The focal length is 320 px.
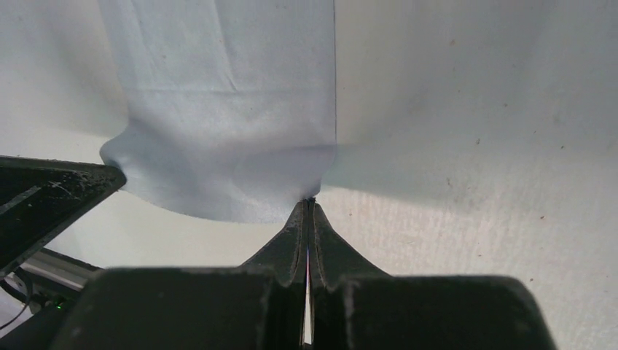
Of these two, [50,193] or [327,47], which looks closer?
[327,47]

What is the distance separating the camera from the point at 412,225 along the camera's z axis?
15.6 cm

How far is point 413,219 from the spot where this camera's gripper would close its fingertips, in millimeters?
52

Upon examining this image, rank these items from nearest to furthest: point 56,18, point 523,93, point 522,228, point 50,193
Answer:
point 523,93, point 522,228, point 50,193, point 56,18

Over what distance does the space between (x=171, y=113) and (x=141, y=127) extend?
0.030 meters

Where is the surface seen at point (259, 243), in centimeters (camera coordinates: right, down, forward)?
(-3.4, 4.4, 20.4)

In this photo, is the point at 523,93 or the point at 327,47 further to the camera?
the point at 327,47

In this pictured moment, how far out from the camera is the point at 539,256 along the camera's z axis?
138mm

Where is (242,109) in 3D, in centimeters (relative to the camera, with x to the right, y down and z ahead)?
(-3.7, -3.5, 16.6)

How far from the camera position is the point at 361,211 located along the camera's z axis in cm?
16.4

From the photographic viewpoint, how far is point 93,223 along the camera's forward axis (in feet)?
0.904

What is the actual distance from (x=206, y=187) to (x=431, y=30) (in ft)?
0.493

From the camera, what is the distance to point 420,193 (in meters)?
0.148

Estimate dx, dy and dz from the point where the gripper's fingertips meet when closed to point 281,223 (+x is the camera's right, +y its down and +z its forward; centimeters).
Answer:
(-1.7, 1.2, 4.1)

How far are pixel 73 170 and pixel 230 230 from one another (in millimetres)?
94

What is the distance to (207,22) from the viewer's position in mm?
154

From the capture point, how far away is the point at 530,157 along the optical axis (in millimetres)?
124

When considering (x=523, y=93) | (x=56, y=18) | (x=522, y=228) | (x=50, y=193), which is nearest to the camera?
(x=523, y=93)

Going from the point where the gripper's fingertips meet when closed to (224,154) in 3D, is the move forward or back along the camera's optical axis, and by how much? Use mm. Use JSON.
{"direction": "forward", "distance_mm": 33}

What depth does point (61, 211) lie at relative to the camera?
16.2cm

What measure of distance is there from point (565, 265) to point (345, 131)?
113 mm

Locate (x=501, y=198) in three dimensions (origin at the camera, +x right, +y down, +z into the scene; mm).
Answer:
(82, 10, 135)

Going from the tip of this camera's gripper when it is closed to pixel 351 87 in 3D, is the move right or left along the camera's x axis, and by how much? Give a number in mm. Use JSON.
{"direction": "right", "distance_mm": 19}

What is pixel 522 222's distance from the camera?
5.32 inches

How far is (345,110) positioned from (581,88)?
0.087 m

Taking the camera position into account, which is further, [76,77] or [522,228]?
[76,77]

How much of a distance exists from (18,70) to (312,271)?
11.04 inches
